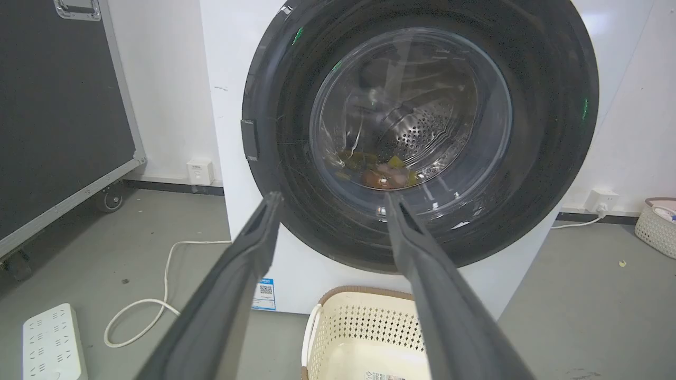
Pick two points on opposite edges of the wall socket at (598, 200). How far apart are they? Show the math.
Actual size: about 11.3 cm
Endpoints: (589, 195), (613, 208)
Size in pixels = sqrt((613 - 589)^2 + (208 - 195)^2) = 27 px
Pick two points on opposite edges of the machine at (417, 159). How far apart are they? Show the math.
Actual size: about 54.7 cm
Endpoints: (220, 159), (583, 159)
Size in pixels = 583 - 220 = 363 px
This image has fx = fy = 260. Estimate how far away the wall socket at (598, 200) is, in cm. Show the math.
Depth = focal length * actual size / size in pixels = 260 * 11.3 / 27 = 108.8 cm
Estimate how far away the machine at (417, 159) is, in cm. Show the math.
Depth = focal length * actual size / size in pixels = 260 * 54.7 / 363 = 39.2 cm
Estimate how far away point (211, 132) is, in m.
1.002
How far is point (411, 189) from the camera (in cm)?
47.4
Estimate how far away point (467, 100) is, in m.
0.397
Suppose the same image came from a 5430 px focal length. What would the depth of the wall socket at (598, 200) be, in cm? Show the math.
Depth = focal length * actual size / size in pixels = 5430 * 11.3 / 27 = 2272.6 cm
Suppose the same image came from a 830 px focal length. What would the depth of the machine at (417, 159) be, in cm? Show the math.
Depth = focal length * actual size / size in pixels = 830 * 54.7 / 363 = 125.1 cm
